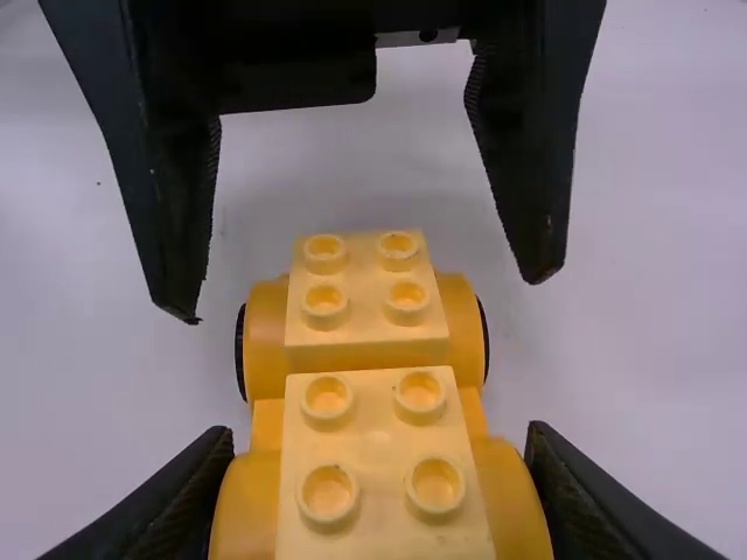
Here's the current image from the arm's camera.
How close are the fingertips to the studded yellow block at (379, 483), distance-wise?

2.7 cm.

